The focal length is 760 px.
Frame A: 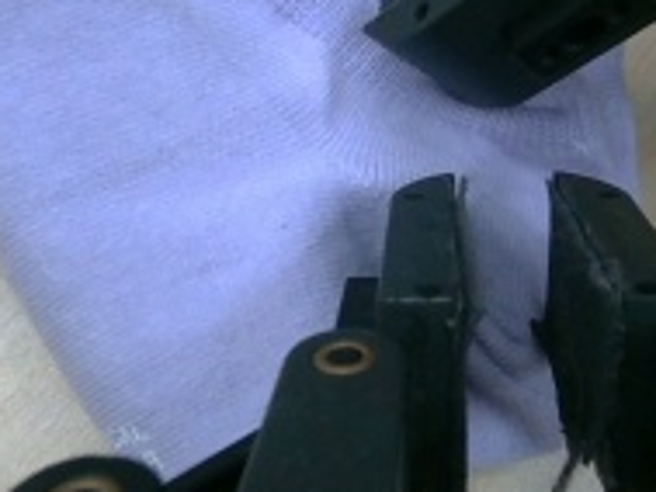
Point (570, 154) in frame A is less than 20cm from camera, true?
yes
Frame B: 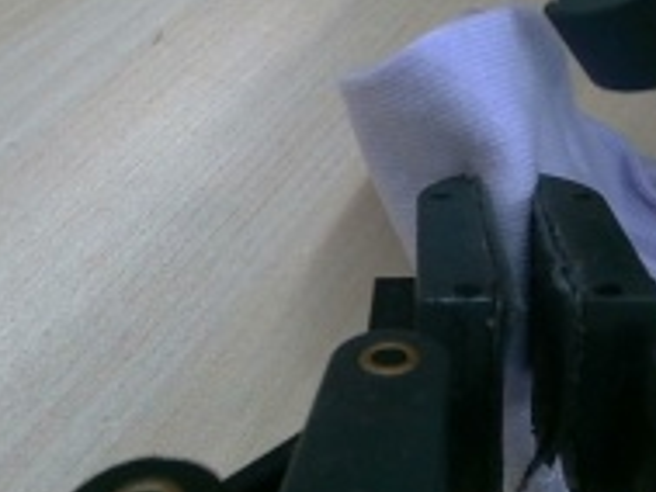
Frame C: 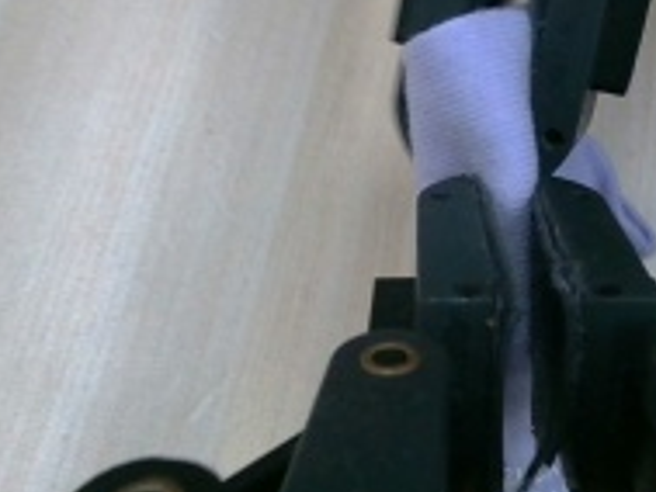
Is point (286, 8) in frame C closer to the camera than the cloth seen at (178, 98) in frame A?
no
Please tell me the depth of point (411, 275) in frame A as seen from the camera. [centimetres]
7.2
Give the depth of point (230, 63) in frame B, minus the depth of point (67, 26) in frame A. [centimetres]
6.0
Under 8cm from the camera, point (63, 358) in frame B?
no
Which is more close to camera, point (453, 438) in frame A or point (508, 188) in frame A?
point (453, 438) in frame A
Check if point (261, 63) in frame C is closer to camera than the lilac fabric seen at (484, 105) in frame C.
no
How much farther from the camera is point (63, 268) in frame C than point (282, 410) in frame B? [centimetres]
3.6
